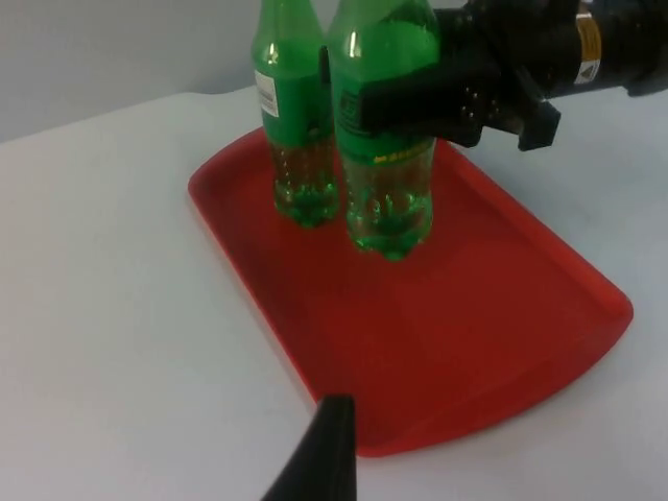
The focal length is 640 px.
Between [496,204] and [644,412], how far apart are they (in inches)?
8.98

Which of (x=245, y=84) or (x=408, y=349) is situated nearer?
(x=408, y=349)

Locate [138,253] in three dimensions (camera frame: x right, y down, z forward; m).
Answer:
(-0.179, -0.008, 0.577)

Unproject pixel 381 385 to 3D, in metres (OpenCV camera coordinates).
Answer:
(0.032, 0.091, 0.471)

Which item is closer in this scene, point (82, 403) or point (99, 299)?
point (82, 403)

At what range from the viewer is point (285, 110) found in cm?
49.0

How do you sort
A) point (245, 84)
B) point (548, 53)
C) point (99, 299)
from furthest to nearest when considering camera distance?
point (245, 84) > point (99, 299) > point (548, 53)

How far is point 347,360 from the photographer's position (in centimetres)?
48.7

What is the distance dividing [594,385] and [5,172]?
591 mm

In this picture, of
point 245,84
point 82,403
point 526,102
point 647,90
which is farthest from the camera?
point 245,84

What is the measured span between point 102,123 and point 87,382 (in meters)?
0.350

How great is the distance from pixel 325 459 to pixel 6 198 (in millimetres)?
641

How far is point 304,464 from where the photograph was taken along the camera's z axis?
3.46 inches

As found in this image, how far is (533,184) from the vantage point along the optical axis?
0.629m

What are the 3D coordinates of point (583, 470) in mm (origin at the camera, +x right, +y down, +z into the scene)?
(162, 137, 425)

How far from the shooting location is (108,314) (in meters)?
0.529

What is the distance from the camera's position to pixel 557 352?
1.601 ft

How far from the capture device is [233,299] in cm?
53.5

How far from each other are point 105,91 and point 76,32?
0.073m

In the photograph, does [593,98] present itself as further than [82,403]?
Yes

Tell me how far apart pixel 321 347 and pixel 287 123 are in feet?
0.578

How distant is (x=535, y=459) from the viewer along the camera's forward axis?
431mm

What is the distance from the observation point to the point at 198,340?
0.507m
